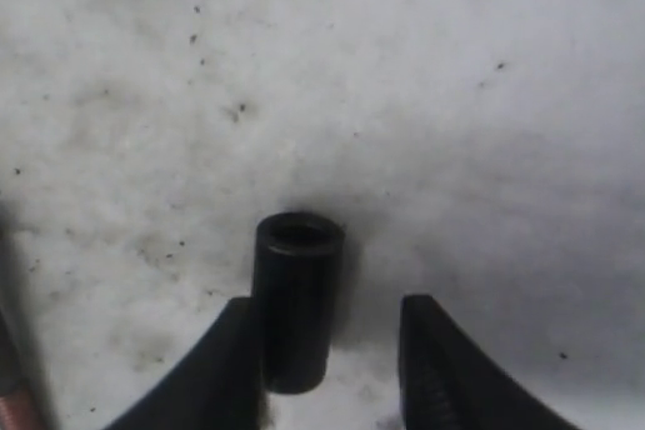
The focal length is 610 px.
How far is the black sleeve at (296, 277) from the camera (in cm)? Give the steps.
Physical size ≈ 3.8 cm
Edges: (288, 394), (302, 211)
Size in pixels = √((302 − 288)² + (394 − 211)²) = 184 px
Depth = focal length × physical size / size in pixels = 610 × 3.8 / 184 = 12.6 cm
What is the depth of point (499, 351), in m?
0.131
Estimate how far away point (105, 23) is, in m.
0.122
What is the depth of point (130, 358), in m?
0.150
